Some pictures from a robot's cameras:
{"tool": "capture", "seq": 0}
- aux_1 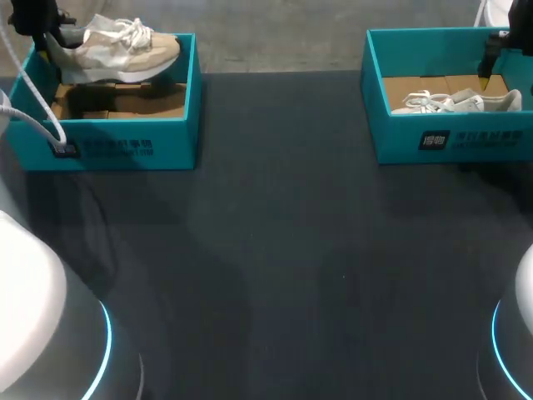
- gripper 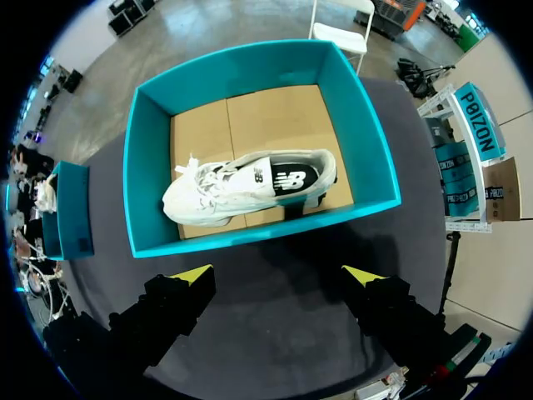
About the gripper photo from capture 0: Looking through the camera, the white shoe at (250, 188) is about 9 inches away.
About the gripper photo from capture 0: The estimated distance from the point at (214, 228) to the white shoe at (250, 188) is 6 inches.
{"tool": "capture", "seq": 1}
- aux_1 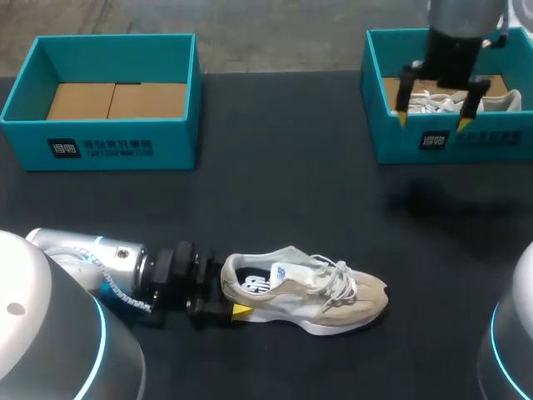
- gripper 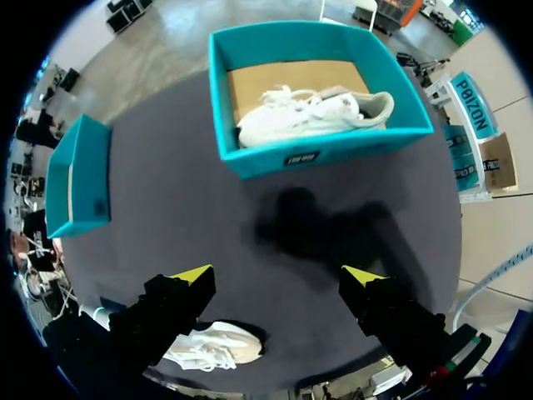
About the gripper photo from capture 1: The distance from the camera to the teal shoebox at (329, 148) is 9 inches.
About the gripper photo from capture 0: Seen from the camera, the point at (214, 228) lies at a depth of 12 inches.
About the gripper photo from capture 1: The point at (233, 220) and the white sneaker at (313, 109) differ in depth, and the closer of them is the white sneaker at (313, 109).
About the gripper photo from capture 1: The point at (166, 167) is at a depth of 13 inches.
